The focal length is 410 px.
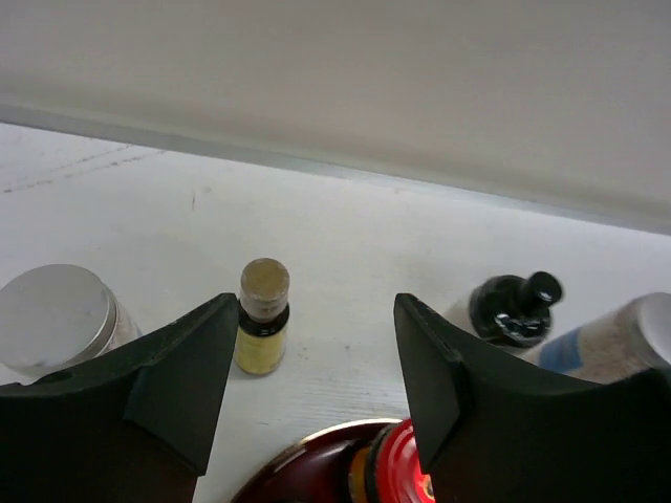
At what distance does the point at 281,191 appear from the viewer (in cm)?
45.3

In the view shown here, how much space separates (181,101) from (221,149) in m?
0.065

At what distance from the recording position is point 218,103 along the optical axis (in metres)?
0.442

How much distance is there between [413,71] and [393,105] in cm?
4.3

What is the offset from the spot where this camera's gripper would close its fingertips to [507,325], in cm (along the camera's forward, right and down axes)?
(14.3, 13.4, 3.2)

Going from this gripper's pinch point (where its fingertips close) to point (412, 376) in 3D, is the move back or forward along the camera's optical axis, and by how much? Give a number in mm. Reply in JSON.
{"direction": "back", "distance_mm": 31}

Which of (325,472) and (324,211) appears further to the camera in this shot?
(324,211)

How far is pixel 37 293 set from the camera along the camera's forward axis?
208mm

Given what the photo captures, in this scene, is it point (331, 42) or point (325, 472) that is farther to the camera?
point (331, 42)

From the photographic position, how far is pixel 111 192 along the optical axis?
1.361 ft

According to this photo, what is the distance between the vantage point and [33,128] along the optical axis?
437 mm

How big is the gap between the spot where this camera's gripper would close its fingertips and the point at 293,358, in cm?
23.0

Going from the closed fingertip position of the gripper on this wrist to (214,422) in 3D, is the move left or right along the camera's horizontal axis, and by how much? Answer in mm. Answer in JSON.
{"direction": "left", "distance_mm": 29}

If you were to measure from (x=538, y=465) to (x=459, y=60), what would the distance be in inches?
15.44

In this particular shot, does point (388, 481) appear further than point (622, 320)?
No

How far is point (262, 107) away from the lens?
0.443m

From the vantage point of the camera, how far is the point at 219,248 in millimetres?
405

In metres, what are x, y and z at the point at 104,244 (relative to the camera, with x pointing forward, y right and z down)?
(0.387, -0.213, -0.012)

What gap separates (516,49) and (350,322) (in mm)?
288

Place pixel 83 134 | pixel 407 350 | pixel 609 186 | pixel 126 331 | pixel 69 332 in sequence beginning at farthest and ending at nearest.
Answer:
1. pixel 609 186
2. pixel 83 134
3. pixel 126 331
4. pixel 69 332
5. pixel 407 350

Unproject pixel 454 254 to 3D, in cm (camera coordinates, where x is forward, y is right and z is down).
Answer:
(45.3, 14.1, -0.4)

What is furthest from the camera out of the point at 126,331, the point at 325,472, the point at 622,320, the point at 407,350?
the point at 325,472

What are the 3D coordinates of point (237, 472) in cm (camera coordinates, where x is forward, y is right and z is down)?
(31.6, -7.0, 16.7)

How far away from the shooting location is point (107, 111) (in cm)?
46.6

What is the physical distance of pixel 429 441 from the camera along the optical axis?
100 millimetres

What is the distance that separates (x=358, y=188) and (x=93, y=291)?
0.320m

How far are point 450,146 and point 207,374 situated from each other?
0.427m
